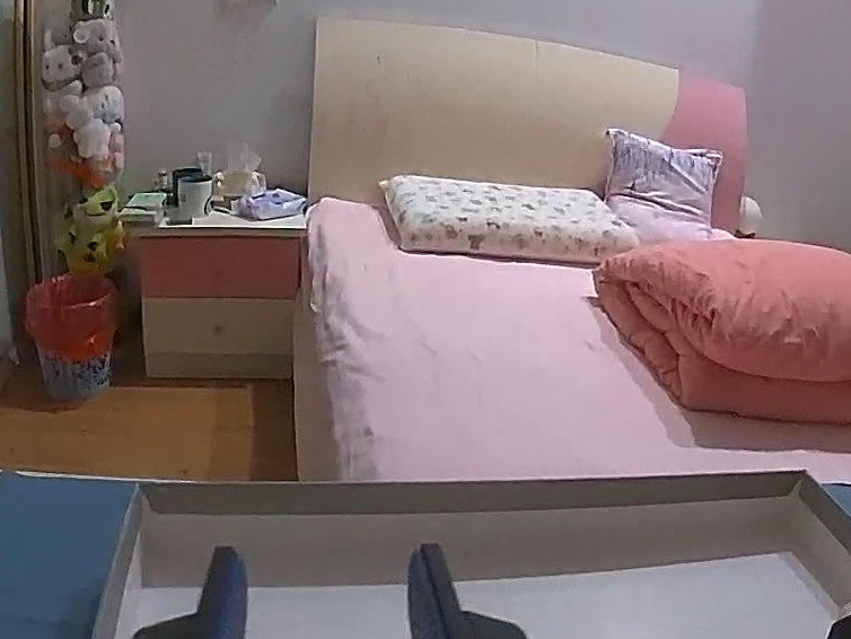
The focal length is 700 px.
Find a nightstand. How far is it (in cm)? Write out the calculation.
Position in the image: (220, 276)
Edge pixels: (216, 377), (219, 212)
Size in the image = sqrt((219 - 216)^2 + (377 - 212)^2) = 165 px
Actual size ≈ 45.8 cm
Distance from the camera = focal length * actual size / size in the image = 700 * 45.8 / 165 = 194.3 cm
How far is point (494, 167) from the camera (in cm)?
196.8
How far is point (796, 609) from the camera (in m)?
0.252
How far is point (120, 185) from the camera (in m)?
1.980
